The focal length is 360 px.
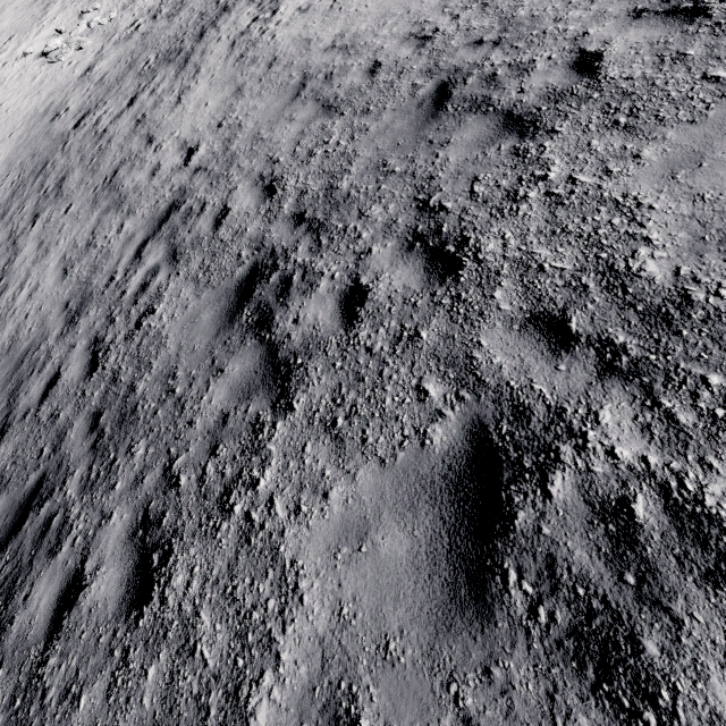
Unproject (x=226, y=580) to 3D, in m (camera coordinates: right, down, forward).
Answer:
(-1.10, 1.75, 2.92)

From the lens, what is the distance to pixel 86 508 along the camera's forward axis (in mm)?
4184

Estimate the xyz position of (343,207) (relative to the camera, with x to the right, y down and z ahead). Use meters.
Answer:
(-0.28, -2.19, 5.10)

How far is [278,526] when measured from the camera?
9.72 feet

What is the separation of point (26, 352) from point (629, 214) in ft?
33.4

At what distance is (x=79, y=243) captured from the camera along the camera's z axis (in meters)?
8.85

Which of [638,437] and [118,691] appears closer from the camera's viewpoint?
[638,437]

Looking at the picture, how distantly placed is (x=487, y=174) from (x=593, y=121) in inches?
44.9

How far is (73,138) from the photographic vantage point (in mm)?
12625

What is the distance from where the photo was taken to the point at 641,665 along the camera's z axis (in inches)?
68.4

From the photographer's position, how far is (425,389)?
9.92 feet

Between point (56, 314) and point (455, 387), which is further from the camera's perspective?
point (56, 314)

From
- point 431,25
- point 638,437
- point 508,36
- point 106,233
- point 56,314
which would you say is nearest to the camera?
point 638,437

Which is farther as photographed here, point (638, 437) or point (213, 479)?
point (213, 479)

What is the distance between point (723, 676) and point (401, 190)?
4.88 m

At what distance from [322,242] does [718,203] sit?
3894 millimetres

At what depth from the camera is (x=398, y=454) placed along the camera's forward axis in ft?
9.30

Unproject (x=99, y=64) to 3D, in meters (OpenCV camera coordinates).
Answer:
(-12.28, -13.92, 16.91)

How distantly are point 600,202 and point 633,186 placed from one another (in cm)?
28

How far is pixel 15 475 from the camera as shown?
536 centimetres

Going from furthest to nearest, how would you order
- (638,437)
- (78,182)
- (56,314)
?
(78,182)
(56,314)
(638,437)

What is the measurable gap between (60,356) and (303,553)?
21.5 feet

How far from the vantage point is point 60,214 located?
10125 mm
